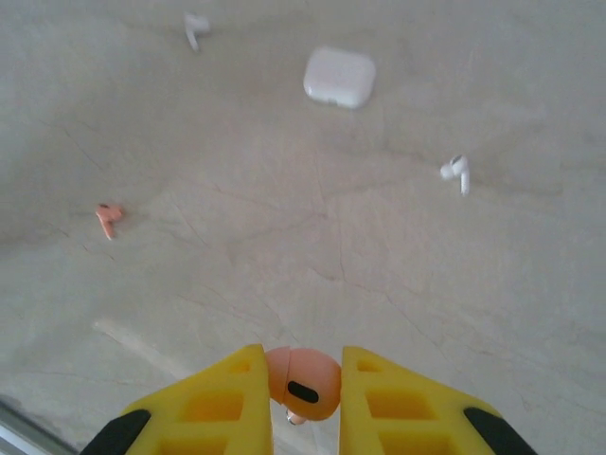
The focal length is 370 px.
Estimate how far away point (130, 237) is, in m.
0.34
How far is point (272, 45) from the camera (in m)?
0.34
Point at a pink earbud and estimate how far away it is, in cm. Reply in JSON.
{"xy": [305, 381], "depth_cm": 8.2}
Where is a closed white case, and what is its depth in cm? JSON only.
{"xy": [339, 76], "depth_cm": 31.7}
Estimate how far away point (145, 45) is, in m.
0.35
